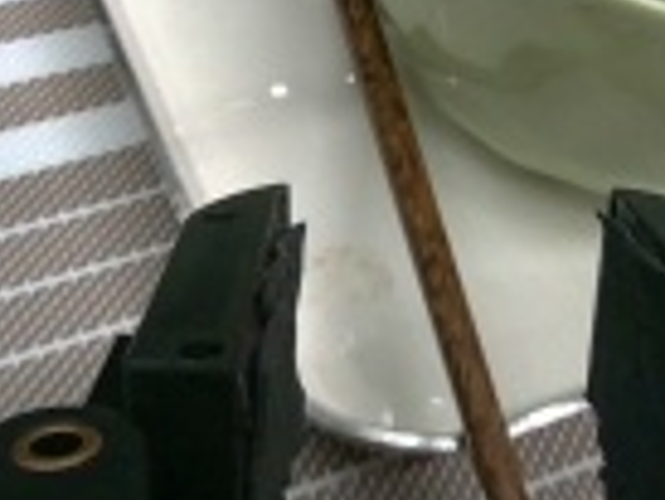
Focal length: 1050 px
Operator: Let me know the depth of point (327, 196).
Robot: 7.5 inches
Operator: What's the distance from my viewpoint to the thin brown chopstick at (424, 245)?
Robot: 6.3 inches
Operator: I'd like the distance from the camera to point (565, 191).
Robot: 7.7 inches
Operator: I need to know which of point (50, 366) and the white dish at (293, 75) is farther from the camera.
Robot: The white dish at (293, 75)
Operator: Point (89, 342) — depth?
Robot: 6.7 inches
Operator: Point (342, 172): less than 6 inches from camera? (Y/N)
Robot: N
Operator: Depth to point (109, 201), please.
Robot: 7.4 inches
